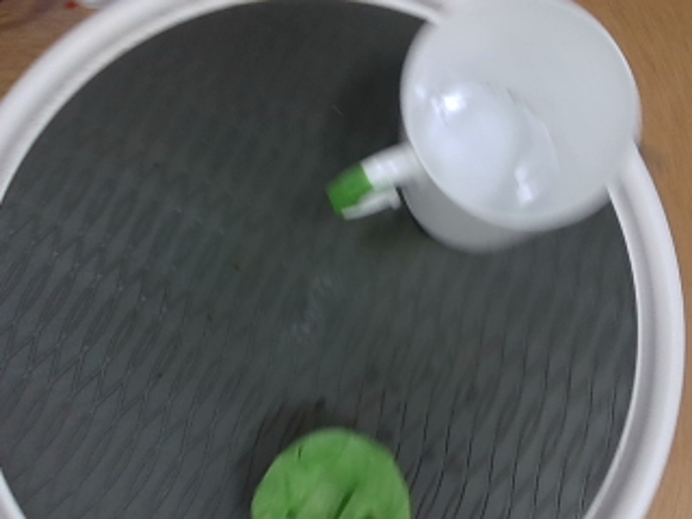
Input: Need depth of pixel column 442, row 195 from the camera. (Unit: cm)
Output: about 21.3 cm
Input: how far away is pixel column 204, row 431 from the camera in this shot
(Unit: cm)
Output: about 26.5 cm
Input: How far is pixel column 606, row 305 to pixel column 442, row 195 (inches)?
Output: about 4.3 in
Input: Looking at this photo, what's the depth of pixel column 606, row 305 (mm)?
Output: about 280 mm
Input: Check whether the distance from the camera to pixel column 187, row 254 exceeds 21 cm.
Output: yes
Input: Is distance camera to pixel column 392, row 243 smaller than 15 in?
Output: yes
